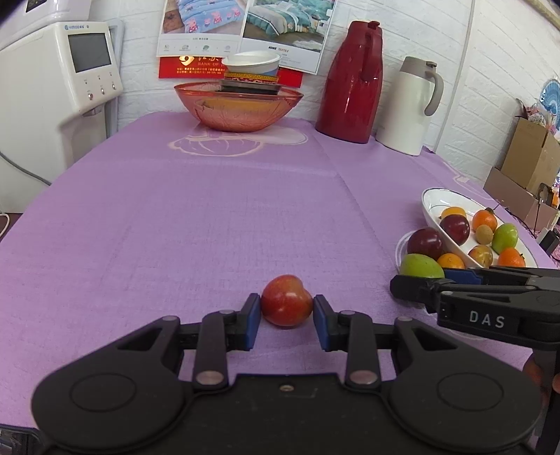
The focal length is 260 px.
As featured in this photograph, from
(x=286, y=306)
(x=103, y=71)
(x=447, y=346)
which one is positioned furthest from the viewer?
(x=103, y=71)

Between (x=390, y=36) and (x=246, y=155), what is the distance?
21.24 inches

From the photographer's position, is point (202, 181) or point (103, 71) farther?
point (103, 71)

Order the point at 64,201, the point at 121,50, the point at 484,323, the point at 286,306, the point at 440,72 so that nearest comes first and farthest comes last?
the point at 484,323
the point at 286,306
the point at 64,201
the point at 121,50
the point at 440,72

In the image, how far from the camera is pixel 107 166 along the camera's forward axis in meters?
0.292

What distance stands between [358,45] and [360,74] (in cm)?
7.0

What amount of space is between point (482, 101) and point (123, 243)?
1.008 meters

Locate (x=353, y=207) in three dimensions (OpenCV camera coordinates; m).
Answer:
(0.077, -0.038, 0.295)

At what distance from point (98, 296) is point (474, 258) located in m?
0.330

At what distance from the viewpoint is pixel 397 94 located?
0.522 metres

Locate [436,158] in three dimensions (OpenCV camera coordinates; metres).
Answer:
(0.415, -0.225, 0.612)

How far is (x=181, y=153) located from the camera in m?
0.346

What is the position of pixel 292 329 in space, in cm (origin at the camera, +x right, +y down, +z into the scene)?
(0.3, 5.5, 15.5)

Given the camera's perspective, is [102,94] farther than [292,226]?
Yes

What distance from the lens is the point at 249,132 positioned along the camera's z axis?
0.470m

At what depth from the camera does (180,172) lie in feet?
0.984

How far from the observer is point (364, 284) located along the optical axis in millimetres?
200

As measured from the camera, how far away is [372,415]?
0.047m

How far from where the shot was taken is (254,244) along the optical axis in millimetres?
217

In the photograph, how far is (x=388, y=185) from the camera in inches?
14.77

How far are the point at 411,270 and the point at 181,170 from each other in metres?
0.283

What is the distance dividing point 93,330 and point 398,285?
21.5 centimetres

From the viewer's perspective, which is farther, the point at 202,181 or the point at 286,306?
the point at 202,181
